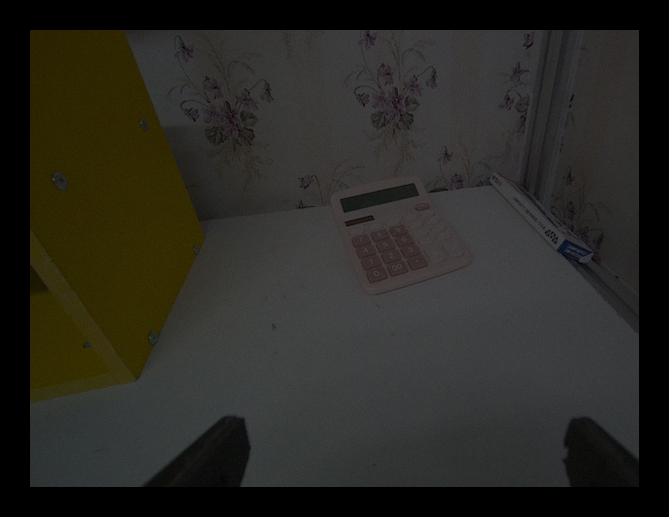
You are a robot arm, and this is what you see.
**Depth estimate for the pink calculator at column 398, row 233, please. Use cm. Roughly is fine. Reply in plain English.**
36 cm, roughly.

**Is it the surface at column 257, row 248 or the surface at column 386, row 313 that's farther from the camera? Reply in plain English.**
The surface at column 257, row 248, it's more distant.

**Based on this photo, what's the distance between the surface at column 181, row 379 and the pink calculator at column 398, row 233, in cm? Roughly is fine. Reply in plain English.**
That's roughly 23 cm.

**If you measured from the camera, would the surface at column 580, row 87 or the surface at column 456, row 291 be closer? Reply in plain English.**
I'd say the surface at column 456, row 291.

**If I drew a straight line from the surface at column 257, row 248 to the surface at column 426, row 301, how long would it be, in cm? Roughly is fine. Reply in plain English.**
~21 cm

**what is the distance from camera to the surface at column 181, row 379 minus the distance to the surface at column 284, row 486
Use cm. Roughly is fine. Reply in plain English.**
The gap is 8 cm.

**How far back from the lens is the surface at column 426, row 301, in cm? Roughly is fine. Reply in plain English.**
It's about 30 cm away.

